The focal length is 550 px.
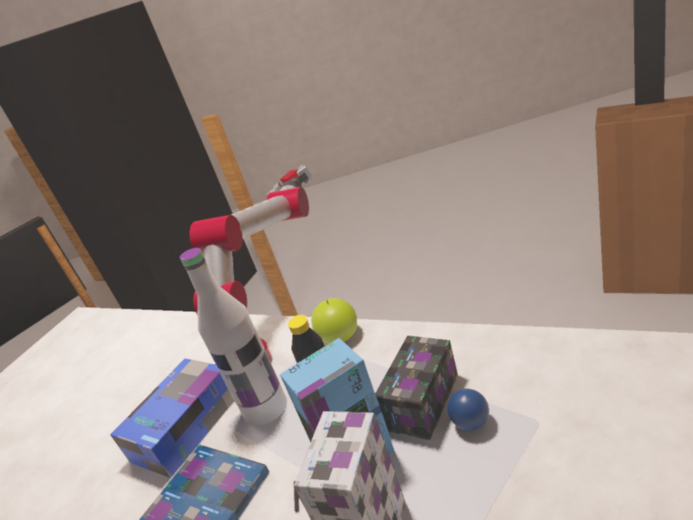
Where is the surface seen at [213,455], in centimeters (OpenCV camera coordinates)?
(-19.8, 29.1, 82.4)

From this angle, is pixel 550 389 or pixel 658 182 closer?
pixel 550 389

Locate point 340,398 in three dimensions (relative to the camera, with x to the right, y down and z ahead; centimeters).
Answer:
(-0.7, 17.0, 67.9)

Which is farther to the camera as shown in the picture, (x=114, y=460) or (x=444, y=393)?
(x=114, y=460)

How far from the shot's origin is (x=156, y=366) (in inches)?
42.96

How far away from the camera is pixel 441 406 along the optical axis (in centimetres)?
79.1

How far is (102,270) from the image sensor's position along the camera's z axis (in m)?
2.415

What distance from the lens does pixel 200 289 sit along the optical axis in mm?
769

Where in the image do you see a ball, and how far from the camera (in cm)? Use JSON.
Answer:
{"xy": [468, 409], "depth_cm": 72.4}

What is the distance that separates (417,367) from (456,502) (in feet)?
0.604

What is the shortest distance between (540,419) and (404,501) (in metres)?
0.212

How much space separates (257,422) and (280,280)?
145.8 centimetres

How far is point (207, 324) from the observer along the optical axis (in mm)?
782

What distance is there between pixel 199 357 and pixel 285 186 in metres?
0.390

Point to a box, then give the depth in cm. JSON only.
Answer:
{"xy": [417, 386], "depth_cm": 75.2}

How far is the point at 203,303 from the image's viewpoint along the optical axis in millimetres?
778

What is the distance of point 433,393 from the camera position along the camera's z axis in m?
0.764

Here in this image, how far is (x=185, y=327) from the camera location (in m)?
1.185

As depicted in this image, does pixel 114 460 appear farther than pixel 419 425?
Yes
